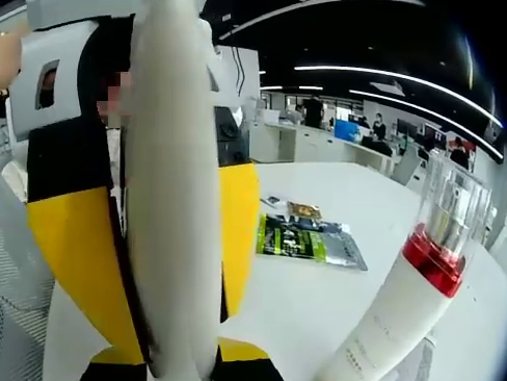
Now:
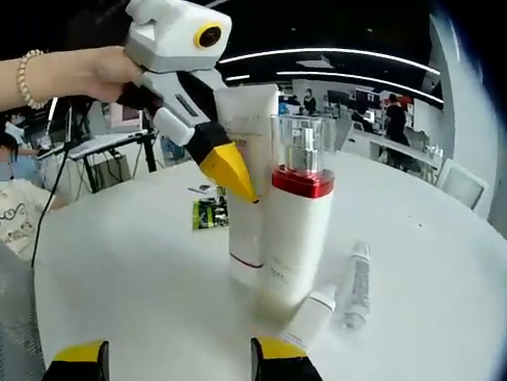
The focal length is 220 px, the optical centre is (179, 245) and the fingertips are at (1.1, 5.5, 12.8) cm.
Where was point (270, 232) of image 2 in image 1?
[370, 311]
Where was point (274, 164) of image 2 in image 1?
[417, 230]
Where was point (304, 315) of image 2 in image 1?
out of view
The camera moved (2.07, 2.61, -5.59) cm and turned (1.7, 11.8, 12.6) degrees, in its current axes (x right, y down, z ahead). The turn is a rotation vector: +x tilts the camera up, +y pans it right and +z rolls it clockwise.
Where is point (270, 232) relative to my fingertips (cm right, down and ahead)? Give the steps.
Same point in image 1: (370, 311)
Lens distortion: too large to triangulate
Estimated depth: about 15.1 cm
Right of the camera: about 6.6 cm
Down from the camera: about -0.9 cm
Offset = (right, down, depth) - fingertips = (6.6, -0.9, 15.1) - (1.1, 5.5, 12.8) = (5.5, -6.4, 2.3) cm
Would closing now pinch that exact spot? no
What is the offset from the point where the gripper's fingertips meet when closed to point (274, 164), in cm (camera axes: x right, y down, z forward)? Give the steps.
Same point in image 1: (417, 230)
Lens distortion: too large to triangulate
Estimated depth: about 13.4 cm
Right of the camera: about 6.5 cm
Down from the camera: about -5.5 cm
Offset = (right, down, depth) - fingertips = (6.5, -5.5, 13.4) - (1.1, 5.5, 12.8) = (5.4, -11.0, 0.6) cm
Would closing now pinch that exact spot? no
